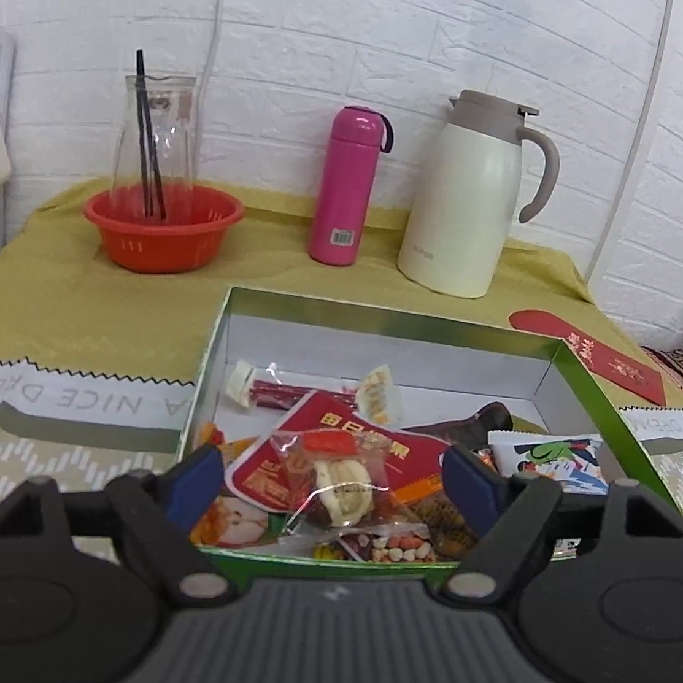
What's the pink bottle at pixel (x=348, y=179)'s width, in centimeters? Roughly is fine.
Just about 6 cm.
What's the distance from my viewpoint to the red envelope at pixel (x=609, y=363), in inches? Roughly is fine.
20 in or so.
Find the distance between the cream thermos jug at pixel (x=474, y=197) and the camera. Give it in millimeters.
That's 512 mm.
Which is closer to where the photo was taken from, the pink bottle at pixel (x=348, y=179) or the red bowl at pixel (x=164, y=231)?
The red bowl is closest.
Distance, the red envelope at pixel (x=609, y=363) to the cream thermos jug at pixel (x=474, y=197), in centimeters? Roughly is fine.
My estimate is 27 cm.
